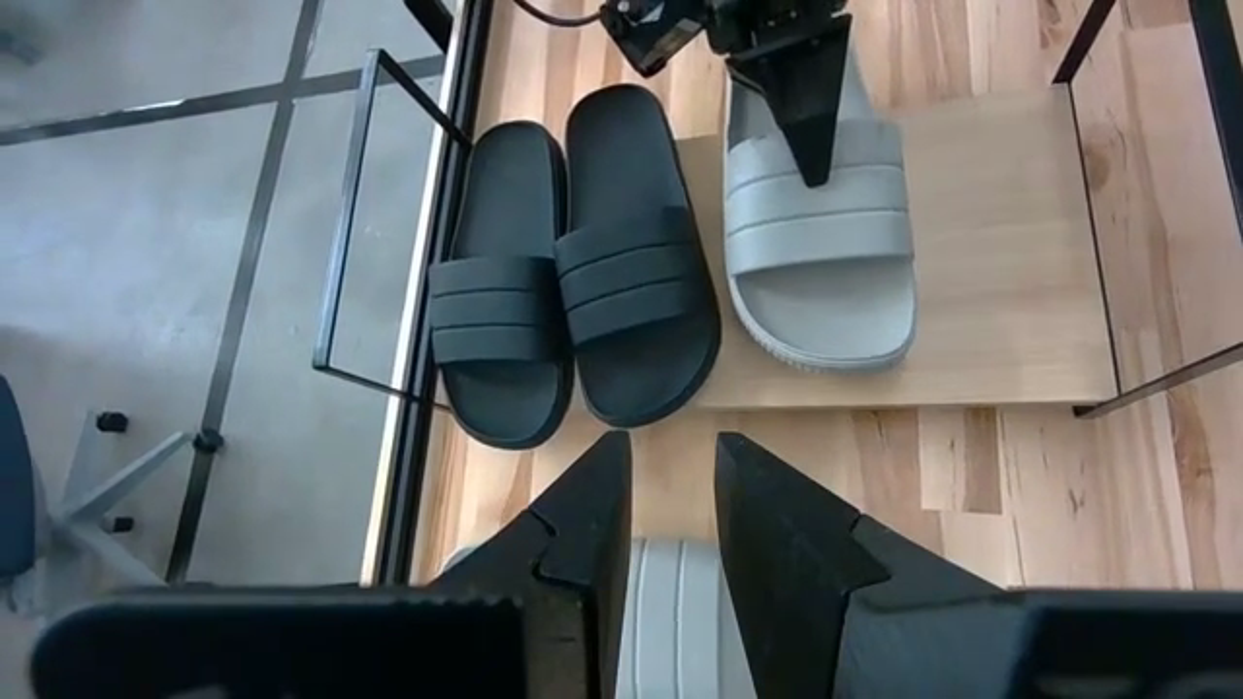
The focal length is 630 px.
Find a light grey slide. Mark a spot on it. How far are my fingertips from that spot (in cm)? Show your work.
Where the fingertips would meet: at (684, 464), depth ≈ 11.0 cm
Light grey slide: at (818, 239), depth ≈ 31.0 cm
Ahead = object depth - fingertip depth = 31.0 - 11.0 = 20.0 cm
Right of the fingertips ≈ 8.5 cm
Down from the fingertips ≈ -7.6 cm
Total distance = sqrt(ahead^2 + right^2 + down^2) = sqrt(20.0^2 + 8.5^2 + (-7.6)^2) = 23.0 cm
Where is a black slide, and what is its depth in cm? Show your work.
Pixel: (632, 265)
Edge pixels: (559, 271), (697, 240)
Size in pixels = sqrt((697 - 559)^2 + (271 - 240)^2) = 141 px
Physical size ≈ 8.8 cm
Depth = focal length * physical size / size in pixels = 630 * 8.8 / 141 = 39.3 cm
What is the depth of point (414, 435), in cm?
50.2
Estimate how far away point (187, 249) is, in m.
2.061
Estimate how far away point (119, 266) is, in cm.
215.2
